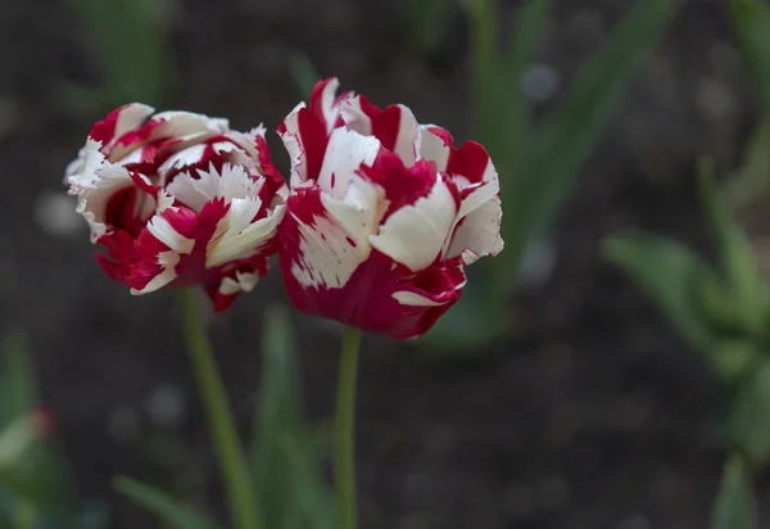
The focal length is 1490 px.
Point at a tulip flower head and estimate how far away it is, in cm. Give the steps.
Location: (381, 215)
Edges: (330, 78), (427, 328)
Size in the image = √((427 - 330)² + (328 - 78)²) = 268 px
Real size ≈ 8.3 cm
Distance from the camera = focal length × real size / size in the image = 1490 × 8.3 / 268 = 46.1 cm
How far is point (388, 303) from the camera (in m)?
0.472
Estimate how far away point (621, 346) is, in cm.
100.4
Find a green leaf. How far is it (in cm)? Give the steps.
Location: (734, 254)
Edges: (701, 162), (761, 330)
Size in the image = √((761 - 701)² + (330 - 162)²) = 178 px
Real size ≈ 10.2 cm
Distance from the camera = focal length × real size / size in the image = 1490 × 10.2 / 178 = 85.4 cm
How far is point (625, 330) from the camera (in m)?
1.013
